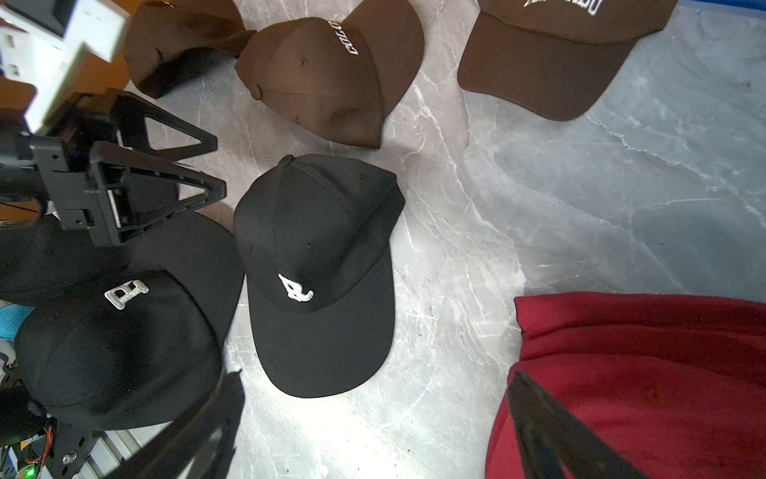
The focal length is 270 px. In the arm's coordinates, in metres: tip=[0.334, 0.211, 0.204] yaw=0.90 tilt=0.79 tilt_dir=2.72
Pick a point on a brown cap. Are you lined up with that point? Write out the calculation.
Brown cap: pixel (331, 74)
Where the gripper would land, going straight down: (421, 344)
Gap right in the image ~ -0.079 m
Gap up in the image ~ 0.260 m
Image right, in the arm's axes = (cos(yaw), sin(yaw)) = (cos(0.90), sin(0.90)) = (0.622, 0.783)
Image up, in the arm's axes = (-sin(yaw), cos(yaw)) = (-0.783, 0.622)
Move = gap right * image right + gap up * image up = -0.079 * (0.622, 0.783) + 0.260 * (-0.783, 0.622) = (-0.253, 0.100) m
Target = tip + move = (0.334, 0.211) + (-0.253, 0.100) = (0.081, 0.311) m
Distance to move = sqrt((-0.253)**2 + 0.100**2) = 0.272 m
Lined up (within 0.02 m)? 0.272 >= 0.02, so no
